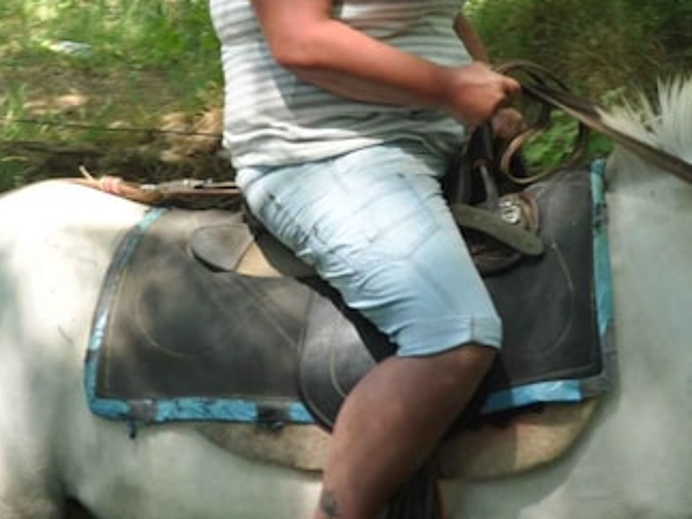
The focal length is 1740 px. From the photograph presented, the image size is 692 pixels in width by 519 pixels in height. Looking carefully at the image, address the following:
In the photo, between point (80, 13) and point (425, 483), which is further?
point (80, 13)

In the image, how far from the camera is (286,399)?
4.20 m

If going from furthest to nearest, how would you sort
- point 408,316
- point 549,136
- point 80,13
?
1. point 80,13
2. point 549,136
3. point 408,316

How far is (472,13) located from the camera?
10.9 meters

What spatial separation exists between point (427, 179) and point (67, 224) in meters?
1.02

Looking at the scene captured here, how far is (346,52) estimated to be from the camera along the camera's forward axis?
3852 mm

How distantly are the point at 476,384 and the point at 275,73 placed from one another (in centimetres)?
88

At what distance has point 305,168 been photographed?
4139 millimetres

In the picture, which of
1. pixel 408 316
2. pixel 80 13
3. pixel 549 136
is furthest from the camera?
pixel 80 13

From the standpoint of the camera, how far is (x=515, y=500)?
4.16m

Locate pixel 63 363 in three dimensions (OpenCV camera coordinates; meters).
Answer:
(-0.70, 0.26, 4.39)

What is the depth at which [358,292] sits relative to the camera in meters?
4.04

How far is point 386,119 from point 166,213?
0.77 m

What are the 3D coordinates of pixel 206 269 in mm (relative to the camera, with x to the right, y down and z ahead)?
(-348, 24, 4385)

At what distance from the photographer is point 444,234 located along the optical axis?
4.04 meters

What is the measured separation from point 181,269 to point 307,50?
80cm

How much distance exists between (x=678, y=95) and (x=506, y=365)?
830mm

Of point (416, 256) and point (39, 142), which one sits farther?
point (39, 142)

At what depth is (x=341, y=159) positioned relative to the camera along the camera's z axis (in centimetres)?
409

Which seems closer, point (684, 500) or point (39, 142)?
point (684, 500)

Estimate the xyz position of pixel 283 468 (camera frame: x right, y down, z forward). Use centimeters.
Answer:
(-15, 50, 423)

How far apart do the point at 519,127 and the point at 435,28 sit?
0.48 metres

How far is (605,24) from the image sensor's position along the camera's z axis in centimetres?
1001
